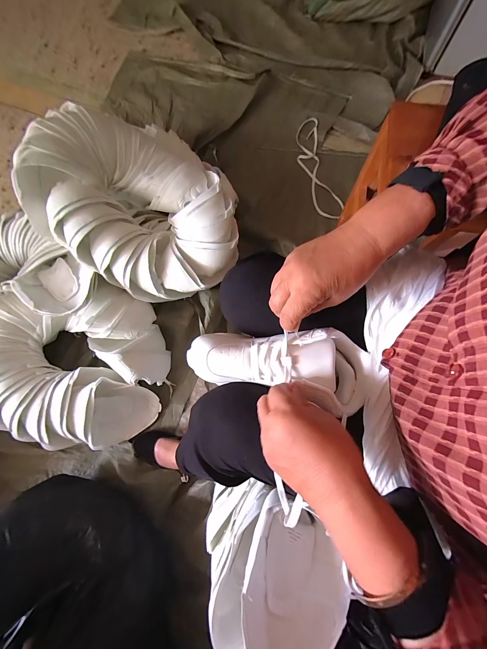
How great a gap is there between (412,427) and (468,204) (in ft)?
0.736

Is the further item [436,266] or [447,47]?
[447,47]

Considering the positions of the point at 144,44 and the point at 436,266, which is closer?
the point at 436,266

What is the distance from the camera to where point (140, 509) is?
0.673m

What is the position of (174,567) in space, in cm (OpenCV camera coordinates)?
(-16.8, 58.7, 63.8)

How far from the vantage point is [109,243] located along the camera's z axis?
0.667m

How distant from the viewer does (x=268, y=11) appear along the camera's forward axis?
120.4 cm

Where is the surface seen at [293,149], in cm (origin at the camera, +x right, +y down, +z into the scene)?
(18.7, -65.6, 98.4)

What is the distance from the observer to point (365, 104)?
105.4 centimetres

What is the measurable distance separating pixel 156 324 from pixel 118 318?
0.130 m

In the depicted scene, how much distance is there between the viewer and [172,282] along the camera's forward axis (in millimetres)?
702

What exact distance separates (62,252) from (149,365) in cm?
39.0

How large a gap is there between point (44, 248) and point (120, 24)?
1.257 metres

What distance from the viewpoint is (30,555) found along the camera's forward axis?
542mm

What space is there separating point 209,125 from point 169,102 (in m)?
0.174

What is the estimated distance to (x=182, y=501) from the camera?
695mm

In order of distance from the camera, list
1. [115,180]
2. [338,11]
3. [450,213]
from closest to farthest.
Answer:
[450,213] → [115,180] → [338,11]

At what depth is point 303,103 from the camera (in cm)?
104.1

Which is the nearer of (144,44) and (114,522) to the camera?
(114,522)

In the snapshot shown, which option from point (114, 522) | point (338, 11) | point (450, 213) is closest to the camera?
point (450, 213)

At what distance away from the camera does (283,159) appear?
96.4cm

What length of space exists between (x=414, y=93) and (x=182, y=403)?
150.2 centimetres

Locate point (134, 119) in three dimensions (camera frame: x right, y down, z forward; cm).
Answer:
(-43.4, -81.9, 105.2)
